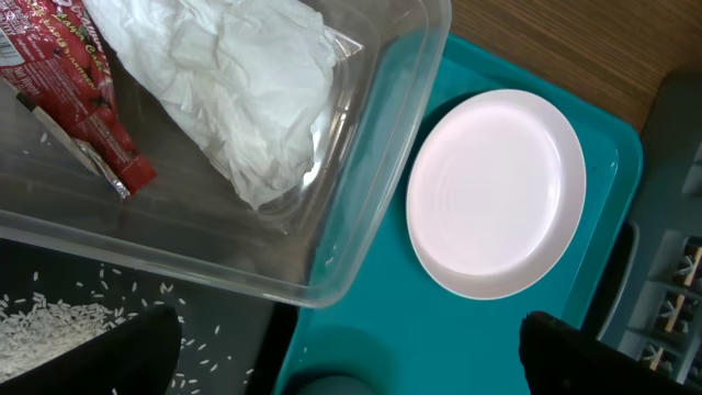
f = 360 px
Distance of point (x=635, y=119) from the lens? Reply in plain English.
Estimated at 373 millimetres.

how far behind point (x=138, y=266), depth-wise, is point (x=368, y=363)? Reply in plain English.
About 159 millimetres further away.

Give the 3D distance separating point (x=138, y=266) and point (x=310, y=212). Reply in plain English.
Roughly 138 millimetres.

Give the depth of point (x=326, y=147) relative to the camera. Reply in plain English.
The depth is 281 millimetres.

